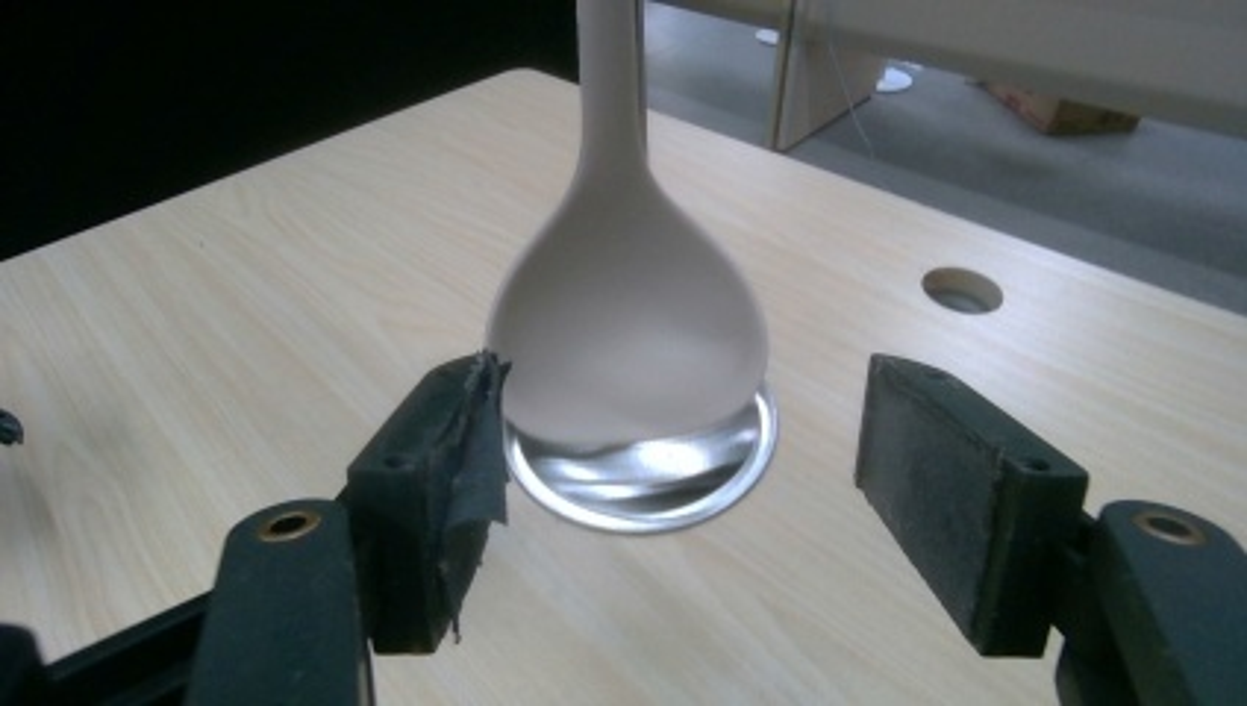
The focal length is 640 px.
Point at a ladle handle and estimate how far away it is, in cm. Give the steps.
Location: (613, 30)
Edge pixels: (581, 89), (643, 88)
Size in pixels = √((643 − 581)² + (89 − 88)²) = 62 px
Real size ≈ 1.7 cm
Depth = focal length × real size / size in pixels = 640 × 1.7 / 62 = 17.5 cm
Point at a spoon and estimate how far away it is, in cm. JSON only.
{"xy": [624, 322], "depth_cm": 20.1}
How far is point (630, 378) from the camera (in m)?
0.201
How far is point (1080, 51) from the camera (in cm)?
140.3
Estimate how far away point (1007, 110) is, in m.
2.207
